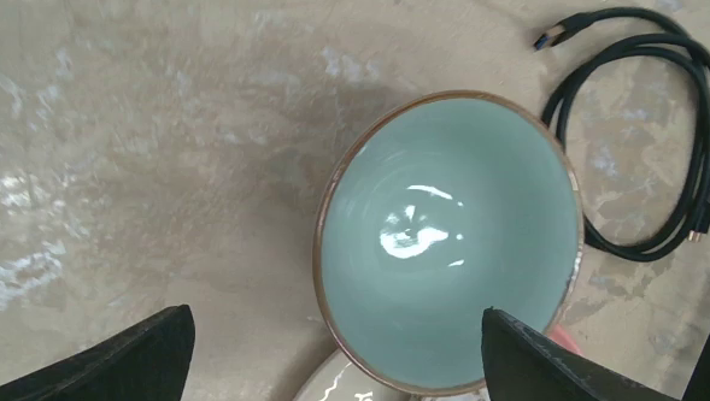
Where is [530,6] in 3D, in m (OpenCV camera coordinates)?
(0.092, -0.101, 0.275)

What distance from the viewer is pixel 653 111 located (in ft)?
1.02

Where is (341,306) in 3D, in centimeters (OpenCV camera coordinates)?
(-0.5, 4.1, 19.9)

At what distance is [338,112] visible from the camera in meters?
0.24

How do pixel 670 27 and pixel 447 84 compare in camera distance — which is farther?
pixel 670 27

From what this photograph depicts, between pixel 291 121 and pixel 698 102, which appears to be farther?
pixel 698 102

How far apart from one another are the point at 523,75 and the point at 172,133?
179 mm

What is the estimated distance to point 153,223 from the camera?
0.22 meters

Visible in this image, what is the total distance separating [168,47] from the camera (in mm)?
219

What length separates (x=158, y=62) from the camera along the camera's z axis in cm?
21.8

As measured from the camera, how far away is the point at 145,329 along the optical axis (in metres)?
0.12

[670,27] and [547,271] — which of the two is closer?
[547,271]

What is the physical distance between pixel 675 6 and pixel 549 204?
0.18m

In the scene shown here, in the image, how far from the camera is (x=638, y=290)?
1.050ft

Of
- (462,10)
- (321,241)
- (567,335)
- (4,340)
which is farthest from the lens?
(567,335)

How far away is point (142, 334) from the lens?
4.55 inches

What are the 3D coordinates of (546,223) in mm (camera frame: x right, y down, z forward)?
(83, 10, 225)

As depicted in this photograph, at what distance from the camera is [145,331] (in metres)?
0.12

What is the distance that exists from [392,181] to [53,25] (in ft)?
0.48

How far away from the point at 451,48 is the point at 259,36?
95mm

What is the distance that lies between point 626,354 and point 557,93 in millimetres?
173

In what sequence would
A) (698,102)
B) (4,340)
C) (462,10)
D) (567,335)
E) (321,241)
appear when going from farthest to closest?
(698,102) → (567,335) → (462,10) → (4,340) → (321,241)

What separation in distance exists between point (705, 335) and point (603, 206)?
0.14 m
